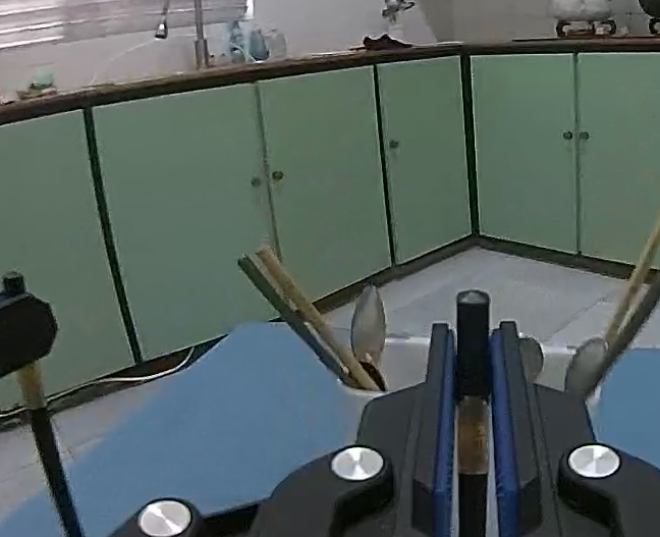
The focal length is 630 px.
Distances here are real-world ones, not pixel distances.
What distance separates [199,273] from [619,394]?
4.416 feet

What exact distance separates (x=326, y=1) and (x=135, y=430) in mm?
2163

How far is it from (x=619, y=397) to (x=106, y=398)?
4.674 feet

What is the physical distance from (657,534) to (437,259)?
227.2 centimetres

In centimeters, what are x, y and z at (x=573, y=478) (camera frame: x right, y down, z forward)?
(3.0, 2.8, 7.4)

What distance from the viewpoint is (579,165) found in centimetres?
189.7

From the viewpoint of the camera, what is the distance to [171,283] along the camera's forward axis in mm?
1653

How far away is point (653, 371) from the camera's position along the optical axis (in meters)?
0.519

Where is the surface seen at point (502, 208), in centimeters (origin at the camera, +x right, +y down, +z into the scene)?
(63.1, -21.7, 222.7)

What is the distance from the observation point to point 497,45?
200.3cm

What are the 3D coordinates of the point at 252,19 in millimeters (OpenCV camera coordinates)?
(-316, -898, 2180)

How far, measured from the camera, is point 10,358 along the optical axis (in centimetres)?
15.1

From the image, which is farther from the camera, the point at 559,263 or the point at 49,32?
the point at 559,263

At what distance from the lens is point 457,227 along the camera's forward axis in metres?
2.307

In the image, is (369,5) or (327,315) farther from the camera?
(369,5)

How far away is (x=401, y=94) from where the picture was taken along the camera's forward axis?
199.9 cm

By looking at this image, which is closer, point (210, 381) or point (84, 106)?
point (210, 381)

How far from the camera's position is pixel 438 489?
7.9cm

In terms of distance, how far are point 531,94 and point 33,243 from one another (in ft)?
5.243

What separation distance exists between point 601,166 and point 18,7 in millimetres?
1936

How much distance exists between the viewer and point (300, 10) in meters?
2.282

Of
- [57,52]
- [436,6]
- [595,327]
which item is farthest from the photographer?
[436,6]

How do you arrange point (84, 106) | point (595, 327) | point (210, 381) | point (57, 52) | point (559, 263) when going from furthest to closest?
point (559, 263) > point (57, 52) > point (595, 327) > point (84, 106) > point (210, 381)
